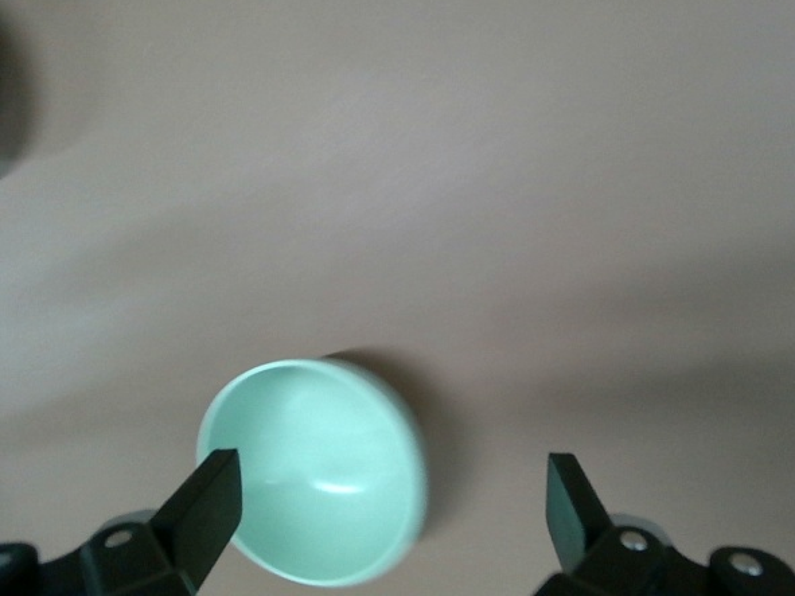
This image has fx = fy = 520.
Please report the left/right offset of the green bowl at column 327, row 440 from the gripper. The side-to-side move that centers the gripper on the green bowl at column 327, row 440 is 2.2 inches to the left.
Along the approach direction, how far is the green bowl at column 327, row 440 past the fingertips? Only counting the approach direction, the green bowl at column 327, row 440 is forward of the fingertip plane by 6.4 inches.
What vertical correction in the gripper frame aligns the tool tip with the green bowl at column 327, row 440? For the arm to point straight at the green bowl at column 327, row 440, its up/down shift in the gripper's own frame is 2.6 inches down.
